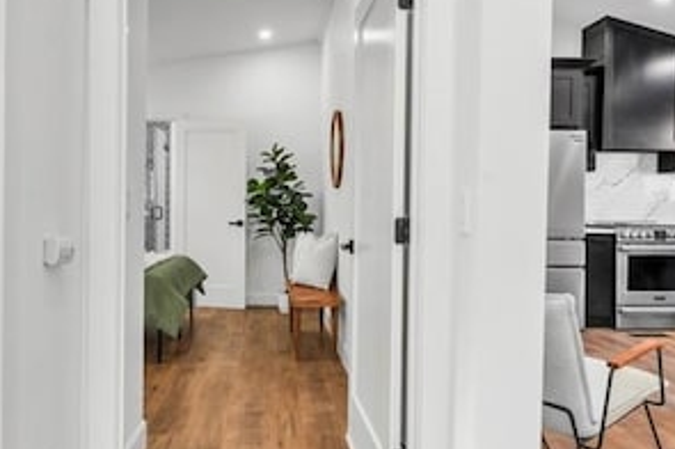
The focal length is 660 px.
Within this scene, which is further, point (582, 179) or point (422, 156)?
point (582, 179)

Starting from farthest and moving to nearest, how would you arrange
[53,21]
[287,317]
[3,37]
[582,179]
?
[287,317] → [582,179] → [53,21] → [3,37]

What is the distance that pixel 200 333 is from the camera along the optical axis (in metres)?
5.63

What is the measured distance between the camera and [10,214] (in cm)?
137

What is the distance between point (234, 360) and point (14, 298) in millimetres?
3389

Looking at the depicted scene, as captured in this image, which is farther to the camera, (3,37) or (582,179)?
(582,179)

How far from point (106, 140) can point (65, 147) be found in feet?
0.66

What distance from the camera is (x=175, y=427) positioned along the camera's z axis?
3280 millimetres

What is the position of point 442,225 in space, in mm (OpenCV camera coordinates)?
(309, 3, 2020)

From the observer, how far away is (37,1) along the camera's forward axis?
1.53 metres

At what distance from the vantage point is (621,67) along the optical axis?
5915 mm

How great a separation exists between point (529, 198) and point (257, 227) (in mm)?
5507

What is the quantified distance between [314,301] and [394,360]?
8.22ft

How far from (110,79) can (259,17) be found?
424cm

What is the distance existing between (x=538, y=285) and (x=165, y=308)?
10.7ft

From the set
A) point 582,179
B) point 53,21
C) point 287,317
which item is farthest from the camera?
point 287,317

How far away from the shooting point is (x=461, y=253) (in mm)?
1924

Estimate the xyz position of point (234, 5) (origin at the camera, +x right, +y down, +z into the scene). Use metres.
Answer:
(-0.89, -1.86, 5.51)

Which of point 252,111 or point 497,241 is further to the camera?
point 252,111

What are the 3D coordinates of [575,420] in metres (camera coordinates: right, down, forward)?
(0.84, 0.70, 2.45)

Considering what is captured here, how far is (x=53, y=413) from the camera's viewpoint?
1709 millimetres

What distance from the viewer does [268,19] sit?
601 centimetres

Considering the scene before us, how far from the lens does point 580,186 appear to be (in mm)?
5190
